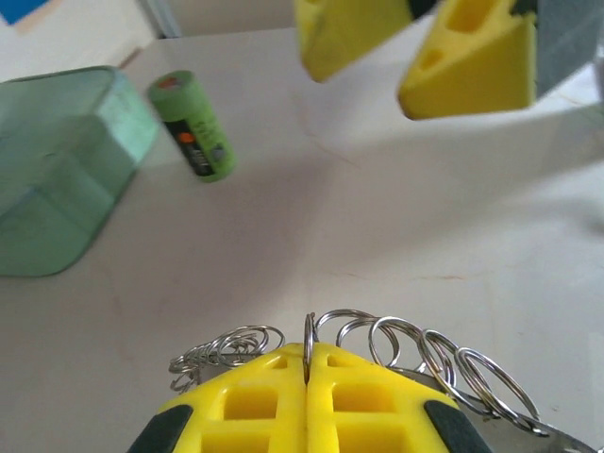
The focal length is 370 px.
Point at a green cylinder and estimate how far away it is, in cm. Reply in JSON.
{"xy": [176, 96], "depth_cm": 33.3}
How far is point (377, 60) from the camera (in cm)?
48.8
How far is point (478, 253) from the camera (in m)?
0.284
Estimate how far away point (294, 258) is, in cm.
32.1
